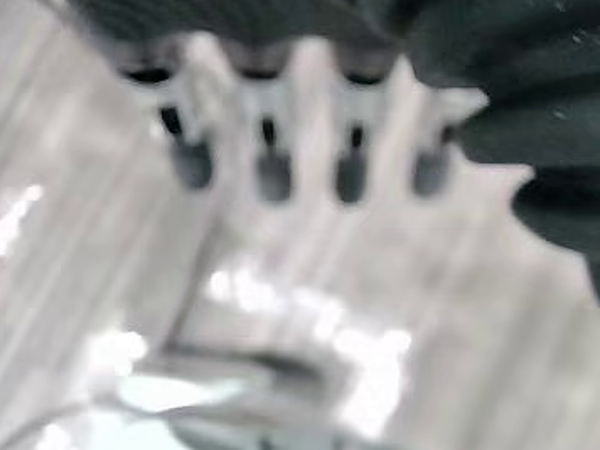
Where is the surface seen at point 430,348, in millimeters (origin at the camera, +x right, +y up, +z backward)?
(153, -145, -587)

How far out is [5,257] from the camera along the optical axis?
546mm

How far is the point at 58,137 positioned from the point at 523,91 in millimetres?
589

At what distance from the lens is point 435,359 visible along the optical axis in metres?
0.585

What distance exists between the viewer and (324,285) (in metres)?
0.588

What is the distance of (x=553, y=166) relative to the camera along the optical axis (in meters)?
0.083

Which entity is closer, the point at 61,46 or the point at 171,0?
the point at 171,0

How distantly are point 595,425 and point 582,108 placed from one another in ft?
2.185

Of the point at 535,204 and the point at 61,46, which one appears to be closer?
the point at 535,204

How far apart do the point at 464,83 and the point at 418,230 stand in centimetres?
55.0

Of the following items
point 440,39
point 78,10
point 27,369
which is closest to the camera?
point 440,39

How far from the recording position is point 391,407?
571 mm

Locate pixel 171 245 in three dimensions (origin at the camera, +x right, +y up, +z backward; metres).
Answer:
(-0.145, -0.024, -0.570)

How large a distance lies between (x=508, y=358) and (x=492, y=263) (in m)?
0.113

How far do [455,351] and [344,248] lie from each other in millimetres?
178

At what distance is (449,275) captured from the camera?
0.603 metres

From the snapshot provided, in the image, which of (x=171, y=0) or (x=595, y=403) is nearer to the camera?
(x=171, y=0)

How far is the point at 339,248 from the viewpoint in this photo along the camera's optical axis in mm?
598

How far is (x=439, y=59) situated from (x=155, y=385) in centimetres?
53.8

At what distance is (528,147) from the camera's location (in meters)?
0.072

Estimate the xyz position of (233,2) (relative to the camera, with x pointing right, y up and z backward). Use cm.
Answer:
(-1.0, 3.4, -8.4)

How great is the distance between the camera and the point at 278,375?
56.2 cm

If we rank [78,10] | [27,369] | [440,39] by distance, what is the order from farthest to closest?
[27,369] → [78,10] → [440,39]
